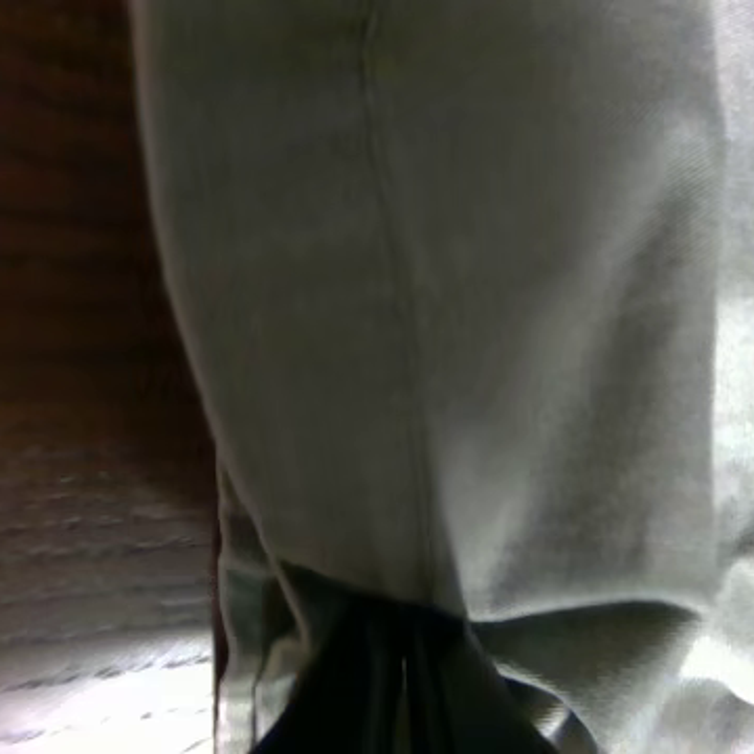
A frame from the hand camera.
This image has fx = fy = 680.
[request] Give the distance from the end effector fingertips to the cloth at x=602, y=250. Use centimetres. Answer in JSON.
[reply] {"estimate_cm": 5.8}
